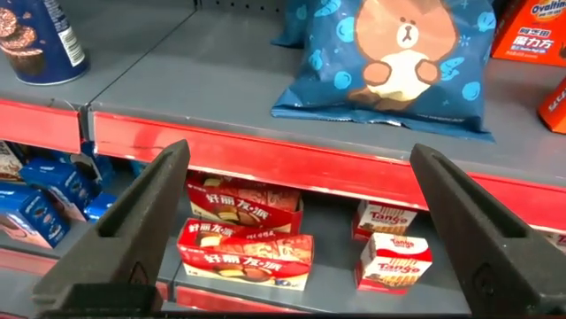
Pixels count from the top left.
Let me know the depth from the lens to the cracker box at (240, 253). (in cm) Approx. 51.3 cm.
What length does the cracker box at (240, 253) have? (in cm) Approx. 23.9 cm.
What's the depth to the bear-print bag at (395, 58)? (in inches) Approx. 9.8 in.
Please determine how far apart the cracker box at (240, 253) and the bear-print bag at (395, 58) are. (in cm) Approx. 40.5 cm.
